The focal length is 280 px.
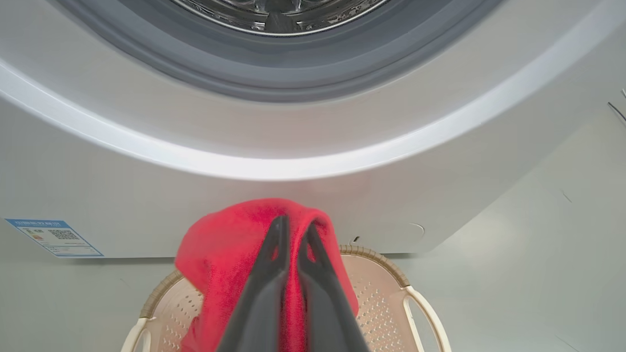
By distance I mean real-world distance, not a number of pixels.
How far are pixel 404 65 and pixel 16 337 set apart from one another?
1.636 ft

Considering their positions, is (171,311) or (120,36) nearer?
(120,36)

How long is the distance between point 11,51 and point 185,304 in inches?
10.18

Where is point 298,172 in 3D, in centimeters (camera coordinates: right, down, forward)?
(-1.3, -0.2, 25.2)

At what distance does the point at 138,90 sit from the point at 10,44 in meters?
0.070

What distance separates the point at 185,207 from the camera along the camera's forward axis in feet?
0.893

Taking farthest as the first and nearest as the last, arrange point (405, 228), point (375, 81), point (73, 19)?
point (405, 228) > point (375, 81) > point (73, 19)

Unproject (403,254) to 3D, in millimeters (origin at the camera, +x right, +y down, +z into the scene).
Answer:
(151, 132, 475)

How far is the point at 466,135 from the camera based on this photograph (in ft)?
0.805

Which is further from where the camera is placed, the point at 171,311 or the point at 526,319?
the point at 526,319

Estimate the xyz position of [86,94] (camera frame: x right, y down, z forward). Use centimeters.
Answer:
(-15.3, -5.5, 17.8)

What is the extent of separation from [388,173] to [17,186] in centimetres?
32.1

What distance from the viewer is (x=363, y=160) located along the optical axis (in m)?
0.250

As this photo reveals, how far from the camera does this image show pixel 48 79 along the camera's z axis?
0.164 metres

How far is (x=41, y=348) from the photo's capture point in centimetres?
29.1

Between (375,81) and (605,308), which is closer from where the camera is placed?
(375,81)

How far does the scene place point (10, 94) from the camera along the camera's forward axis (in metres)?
0.160

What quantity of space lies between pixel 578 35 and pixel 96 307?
1.758 feet

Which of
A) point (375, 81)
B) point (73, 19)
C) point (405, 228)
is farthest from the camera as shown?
point (405, 228)

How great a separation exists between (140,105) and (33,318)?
330 mm

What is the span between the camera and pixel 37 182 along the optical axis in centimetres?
21.2

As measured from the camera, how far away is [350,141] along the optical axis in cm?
25.0

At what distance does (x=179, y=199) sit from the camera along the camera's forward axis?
0.259m
